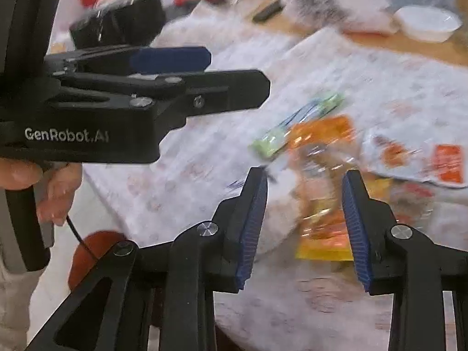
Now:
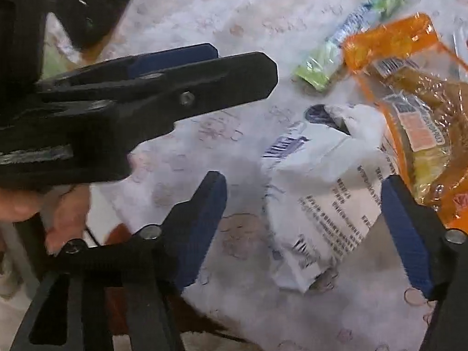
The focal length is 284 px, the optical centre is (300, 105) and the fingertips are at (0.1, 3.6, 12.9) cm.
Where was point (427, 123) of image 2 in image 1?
[326, 185]
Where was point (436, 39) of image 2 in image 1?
[352, 134]
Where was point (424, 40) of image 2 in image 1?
[342, 134]
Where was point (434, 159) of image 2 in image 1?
[322, 206]
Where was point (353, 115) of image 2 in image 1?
[281, 174]
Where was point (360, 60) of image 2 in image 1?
[297, 141]
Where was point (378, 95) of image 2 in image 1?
[301, 165]
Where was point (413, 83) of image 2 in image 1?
[324, 160]
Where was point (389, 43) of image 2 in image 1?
[319, 133]
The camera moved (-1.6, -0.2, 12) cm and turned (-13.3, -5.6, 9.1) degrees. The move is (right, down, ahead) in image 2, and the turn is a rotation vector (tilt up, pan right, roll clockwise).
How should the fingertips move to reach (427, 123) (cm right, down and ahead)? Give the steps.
In image 1: (326, 185)
Lens distortion: too large to triangulate
Estimated depth ≈ 15.1 cm
Right of the camera ≈ 7.3 cm
Down from the camera ≈ 1.0 cm
Offset = (right, down, depth) − fingertips = (7.3, 1.0, 15.1) − (0.1, 3.6, 12.9) = (7.2, -2.6, 2.2) cm
Between the fingers? no
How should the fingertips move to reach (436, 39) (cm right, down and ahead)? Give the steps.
In image 1: (352, 134)
Lens distortion: too large to triangulate
Estimated depth ≈ 20.2 cm
Right of the camera ≈ 10.8 cm
Down from the camera ≈ -5.2 cm
Offset = (right, down, depth) − fingertips = (10.8, -5.2, 20.2) − (0.1, 3.6, 12.9) = (10.7, -8.8, 7.3) cm
Between the fingers? no
